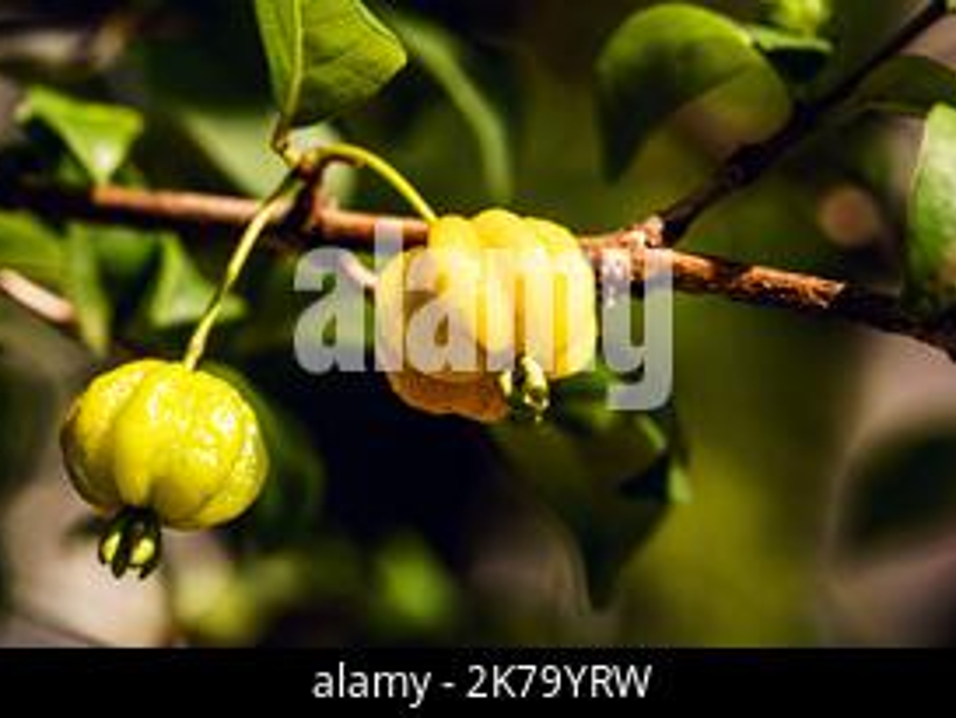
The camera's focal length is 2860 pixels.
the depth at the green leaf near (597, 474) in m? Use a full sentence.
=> Looking through the camera, the green leaf near (597, 474) is about 0.363 m away.
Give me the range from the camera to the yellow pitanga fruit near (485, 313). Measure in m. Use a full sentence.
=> The image puts the yellow pitanga fruit near (485, 313) at a depth of 0.300 m.
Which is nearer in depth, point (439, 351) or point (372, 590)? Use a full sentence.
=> For point (439, 351) versus point (372, 590), closer to the camera is point (439, 351).
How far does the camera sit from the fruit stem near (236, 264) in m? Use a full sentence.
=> Relative to the camera, the fruit stem near (236, 264) sits at a depth of 0.321 m.
